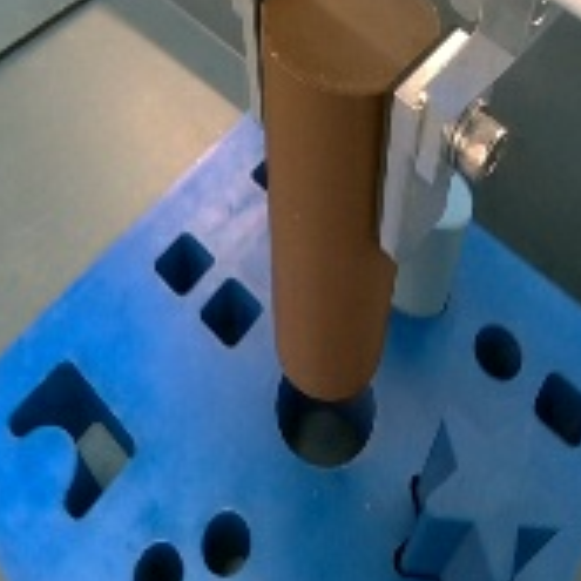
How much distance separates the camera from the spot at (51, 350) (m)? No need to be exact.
0.25 meters
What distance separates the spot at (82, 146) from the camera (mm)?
377 millimeters
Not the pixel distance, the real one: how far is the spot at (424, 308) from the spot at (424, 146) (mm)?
151 millimeters
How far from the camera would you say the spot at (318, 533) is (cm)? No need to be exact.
22 centimeters
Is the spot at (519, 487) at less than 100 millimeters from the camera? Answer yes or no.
no
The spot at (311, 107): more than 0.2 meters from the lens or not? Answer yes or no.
no
